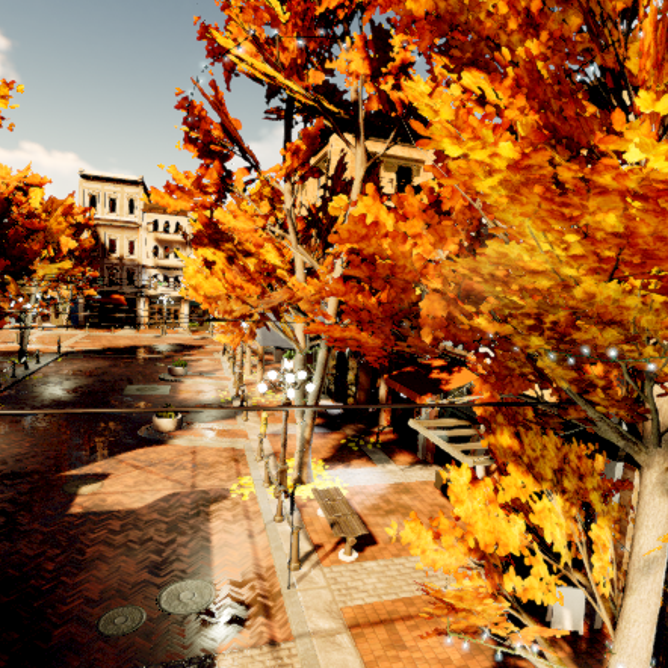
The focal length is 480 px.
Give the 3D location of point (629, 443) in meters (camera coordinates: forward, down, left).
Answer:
(3.75, 0.88, -2.39)

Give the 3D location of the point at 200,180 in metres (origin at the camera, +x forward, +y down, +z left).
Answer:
(13.51, -4.18, 3.60)

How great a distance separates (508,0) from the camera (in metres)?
3.20

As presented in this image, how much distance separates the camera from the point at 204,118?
13.6m

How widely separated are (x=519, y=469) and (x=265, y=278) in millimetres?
8763

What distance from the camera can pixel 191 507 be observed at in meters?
12.5

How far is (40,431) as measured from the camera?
58.1ft

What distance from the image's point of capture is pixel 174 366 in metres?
27.6

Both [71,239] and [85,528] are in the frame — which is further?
[71,239]

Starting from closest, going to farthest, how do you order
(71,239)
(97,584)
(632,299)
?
(632,299), (97,584), (71,239)

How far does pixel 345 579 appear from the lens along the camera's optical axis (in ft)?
31.1

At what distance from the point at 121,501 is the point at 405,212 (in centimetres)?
1210

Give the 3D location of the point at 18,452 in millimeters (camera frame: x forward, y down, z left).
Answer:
(15663, 3709, 9753)

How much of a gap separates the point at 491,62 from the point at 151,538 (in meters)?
11.1

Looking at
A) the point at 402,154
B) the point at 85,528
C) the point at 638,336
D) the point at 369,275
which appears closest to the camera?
the point at 638,336

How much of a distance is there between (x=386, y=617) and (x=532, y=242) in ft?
26.5

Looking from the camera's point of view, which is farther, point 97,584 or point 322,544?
point 322,544

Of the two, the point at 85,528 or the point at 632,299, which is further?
the point at 85,528

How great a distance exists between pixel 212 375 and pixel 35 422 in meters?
10.5

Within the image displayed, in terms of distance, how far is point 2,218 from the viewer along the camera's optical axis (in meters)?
21.6

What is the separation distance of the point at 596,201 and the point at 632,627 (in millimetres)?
3761

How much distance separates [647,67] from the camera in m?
2.33

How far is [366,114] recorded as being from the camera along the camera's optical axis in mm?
13336
